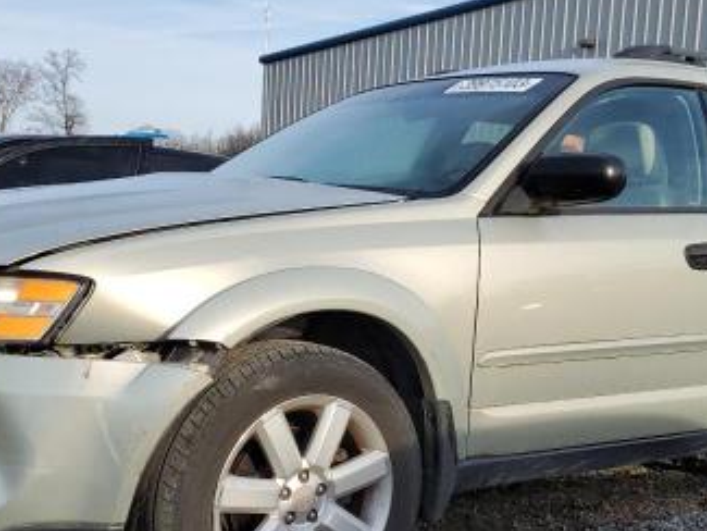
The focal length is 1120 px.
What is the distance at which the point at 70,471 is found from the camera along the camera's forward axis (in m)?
2.57

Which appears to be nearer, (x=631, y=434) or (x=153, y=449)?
(x=153, y=449)

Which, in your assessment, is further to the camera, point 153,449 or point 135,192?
point 135,192

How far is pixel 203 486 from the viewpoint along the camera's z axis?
2.69 meters

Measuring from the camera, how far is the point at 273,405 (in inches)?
110

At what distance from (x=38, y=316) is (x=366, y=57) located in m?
18.9

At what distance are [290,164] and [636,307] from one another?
129cm

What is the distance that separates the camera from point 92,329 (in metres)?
2.62

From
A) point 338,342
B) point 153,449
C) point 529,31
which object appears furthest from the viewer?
point 529,31

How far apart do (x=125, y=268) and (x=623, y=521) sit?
2400 mm

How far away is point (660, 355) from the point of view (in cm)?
372

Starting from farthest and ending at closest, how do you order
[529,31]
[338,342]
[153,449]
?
[529,31] → [338,342] → [153,449]

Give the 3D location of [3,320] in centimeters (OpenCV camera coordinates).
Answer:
(-81, 13, 259)

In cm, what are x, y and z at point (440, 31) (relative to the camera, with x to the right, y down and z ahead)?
(147, -393, 1939)

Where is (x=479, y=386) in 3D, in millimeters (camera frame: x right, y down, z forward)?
(368, 352, 3257)

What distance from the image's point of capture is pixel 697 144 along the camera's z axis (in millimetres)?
4074

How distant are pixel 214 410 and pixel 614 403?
4.92ft

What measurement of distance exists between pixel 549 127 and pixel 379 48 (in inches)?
690

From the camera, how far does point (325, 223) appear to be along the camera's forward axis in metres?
3.06

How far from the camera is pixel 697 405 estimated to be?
12.7 feet

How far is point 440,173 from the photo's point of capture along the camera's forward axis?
11.5 feet

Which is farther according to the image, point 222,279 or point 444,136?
point 444,136

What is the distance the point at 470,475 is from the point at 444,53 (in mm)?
16477
